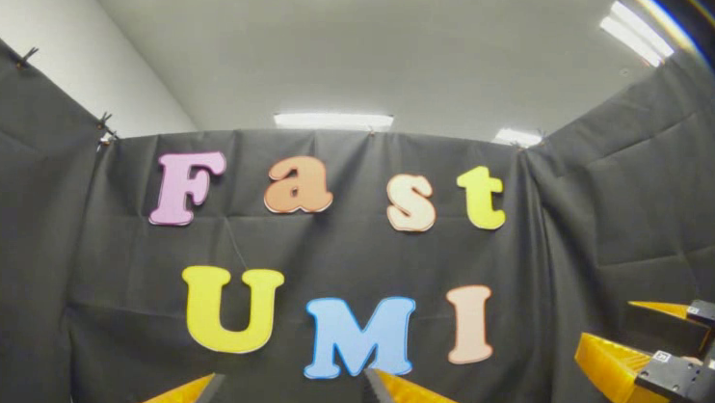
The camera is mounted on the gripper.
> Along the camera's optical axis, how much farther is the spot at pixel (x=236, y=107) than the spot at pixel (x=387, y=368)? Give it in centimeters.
228.7
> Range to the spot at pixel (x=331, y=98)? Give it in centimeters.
310.2
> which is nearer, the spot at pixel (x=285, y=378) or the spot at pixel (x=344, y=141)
spot at pixel (x=285, y=378)
